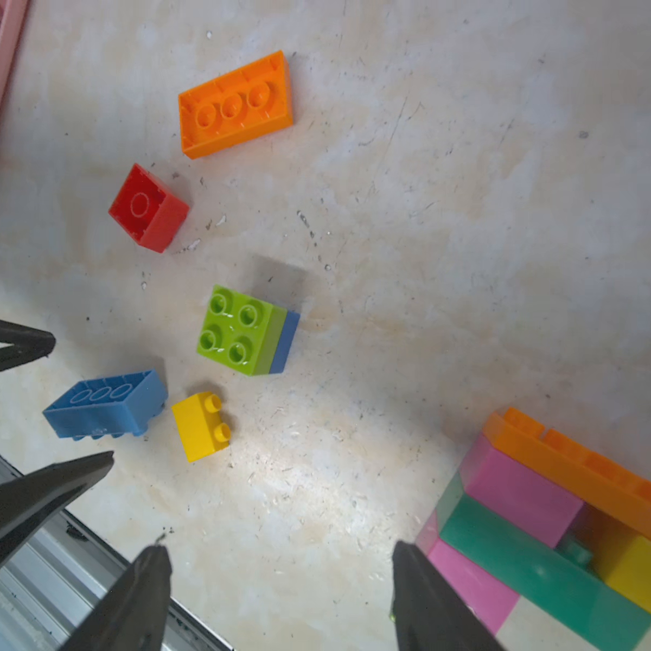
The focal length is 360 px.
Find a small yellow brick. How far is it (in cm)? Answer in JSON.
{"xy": [204, 432], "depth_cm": 19.4}
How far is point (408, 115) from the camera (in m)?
0.170
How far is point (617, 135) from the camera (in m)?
0.141
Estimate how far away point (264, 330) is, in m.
0.158
